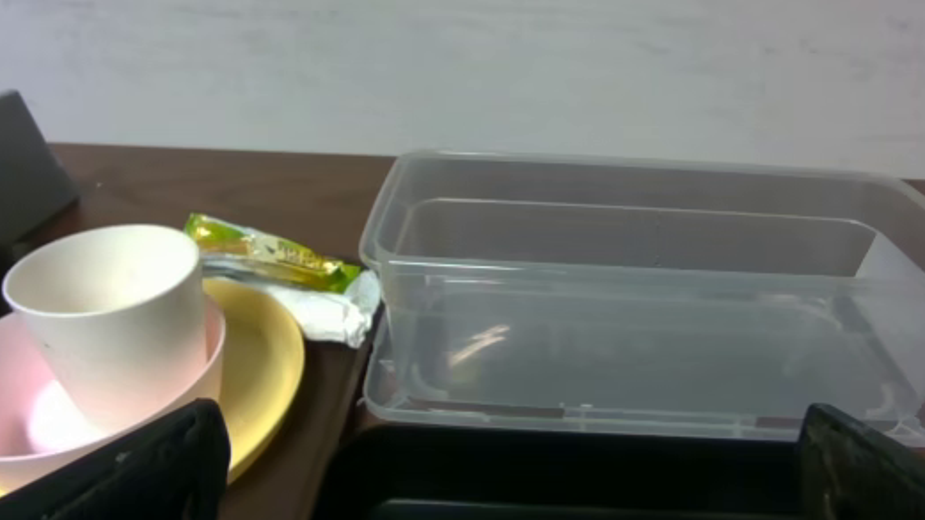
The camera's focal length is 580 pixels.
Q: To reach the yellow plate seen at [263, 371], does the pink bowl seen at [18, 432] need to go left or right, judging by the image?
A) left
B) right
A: B)
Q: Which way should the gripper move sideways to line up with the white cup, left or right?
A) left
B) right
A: A)
